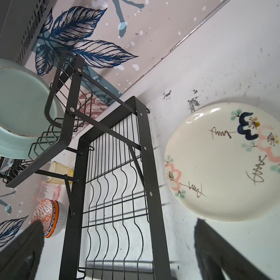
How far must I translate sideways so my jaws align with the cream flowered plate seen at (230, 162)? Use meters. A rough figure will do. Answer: That's 0.19 meters right.
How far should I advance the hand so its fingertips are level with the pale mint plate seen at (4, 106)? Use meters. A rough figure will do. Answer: Looks like 0.20 meters.
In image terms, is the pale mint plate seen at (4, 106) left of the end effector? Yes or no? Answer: yes
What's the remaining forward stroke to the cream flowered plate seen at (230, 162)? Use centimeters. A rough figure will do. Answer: Around 16 centimeters forward.
